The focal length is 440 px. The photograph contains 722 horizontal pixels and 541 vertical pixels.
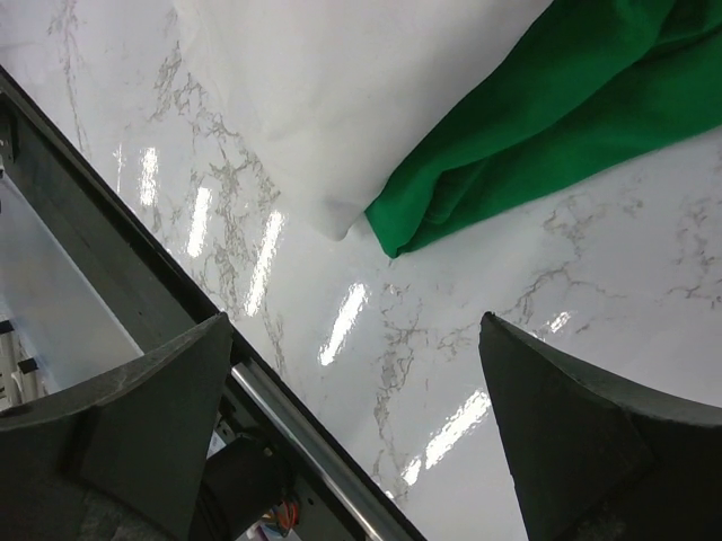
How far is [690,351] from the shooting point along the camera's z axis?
166 millimetres

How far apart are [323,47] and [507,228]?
0.363ft

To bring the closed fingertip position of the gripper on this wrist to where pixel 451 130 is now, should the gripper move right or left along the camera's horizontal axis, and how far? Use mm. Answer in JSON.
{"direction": "right", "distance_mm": 34}

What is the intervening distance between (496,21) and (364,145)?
0.194 ft

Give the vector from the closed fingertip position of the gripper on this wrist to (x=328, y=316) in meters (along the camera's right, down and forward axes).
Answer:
(-0.018, 0.008, 0.138)

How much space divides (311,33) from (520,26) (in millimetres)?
63

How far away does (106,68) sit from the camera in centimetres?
37.3

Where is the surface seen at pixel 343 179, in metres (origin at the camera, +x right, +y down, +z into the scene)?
(-0.006, -0.036, 0.173)

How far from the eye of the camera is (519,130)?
14.2 centimetres

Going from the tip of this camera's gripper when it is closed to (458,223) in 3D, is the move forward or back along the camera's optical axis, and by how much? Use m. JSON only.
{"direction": "forward", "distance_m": 0.053}

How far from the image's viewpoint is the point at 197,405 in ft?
0.40

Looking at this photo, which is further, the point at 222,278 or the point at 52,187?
the point at 52,187

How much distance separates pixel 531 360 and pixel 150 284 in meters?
0.41

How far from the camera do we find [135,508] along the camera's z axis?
0.287 feet

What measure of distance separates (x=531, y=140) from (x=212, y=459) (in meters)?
0.32

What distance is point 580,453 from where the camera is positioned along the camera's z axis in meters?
0.08

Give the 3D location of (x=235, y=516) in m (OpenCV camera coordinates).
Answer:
(-0.089, 0.177, 0.316)

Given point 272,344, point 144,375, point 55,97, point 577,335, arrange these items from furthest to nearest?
1. point 55,97
2. point 272,344
3. point 577,335
4. point 144,375

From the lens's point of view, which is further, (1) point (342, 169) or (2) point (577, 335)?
(2) point (577, 335)

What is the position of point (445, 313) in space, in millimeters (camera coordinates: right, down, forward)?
(45, 22, 231)

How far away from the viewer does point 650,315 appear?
17.1 centimetres

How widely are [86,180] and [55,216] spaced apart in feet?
0.33

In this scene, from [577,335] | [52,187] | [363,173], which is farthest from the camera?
[52,187]

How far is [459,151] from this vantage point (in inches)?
6.05

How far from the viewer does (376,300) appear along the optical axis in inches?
10.14

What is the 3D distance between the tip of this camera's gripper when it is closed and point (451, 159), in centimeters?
7.1

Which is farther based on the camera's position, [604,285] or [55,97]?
[55,97]
